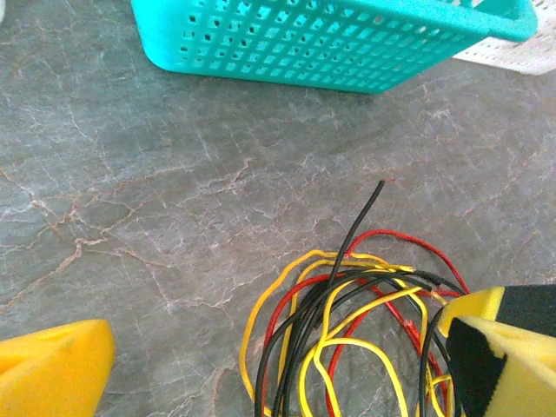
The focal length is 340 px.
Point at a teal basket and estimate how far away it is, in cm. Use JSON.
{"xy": [348, 45], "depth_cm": 20.9}
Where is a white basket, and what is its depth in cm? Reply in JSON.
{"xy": [532, 56], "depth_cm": 36.0}
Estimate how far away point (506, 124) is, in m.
0.359
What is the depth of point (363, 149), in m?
0.265
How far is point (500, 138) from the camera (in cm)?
34.5
